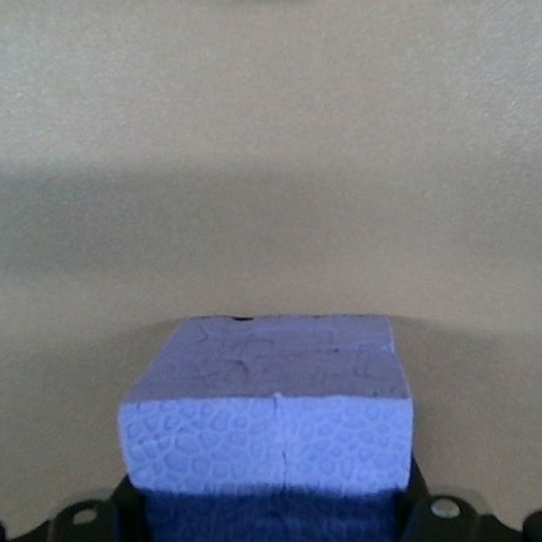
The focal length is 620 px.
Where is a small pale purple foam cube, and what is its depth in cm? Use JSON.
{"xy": [283, 401], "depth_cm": 11.9}
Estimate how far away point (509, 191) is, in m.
0.170
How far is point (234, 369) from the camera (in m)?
0.136
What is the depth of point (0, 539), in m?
0.105
